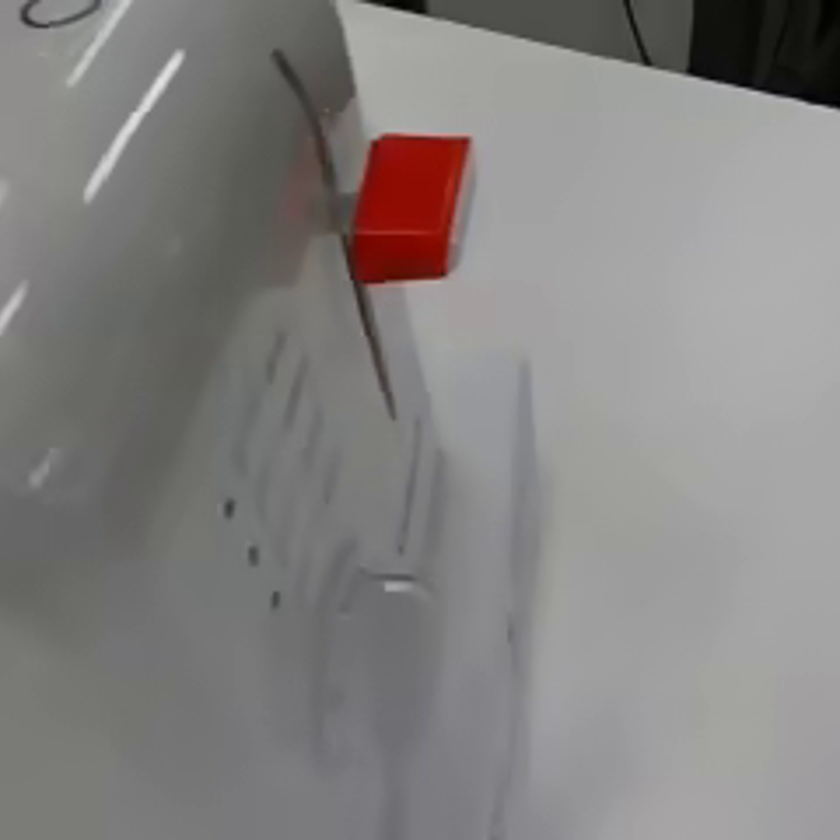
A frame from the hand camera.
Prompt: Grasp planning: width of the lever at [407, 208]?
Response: approx. 2.2 centimetres

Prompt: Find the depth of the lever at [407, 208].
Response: approx. 20.5 centimetres

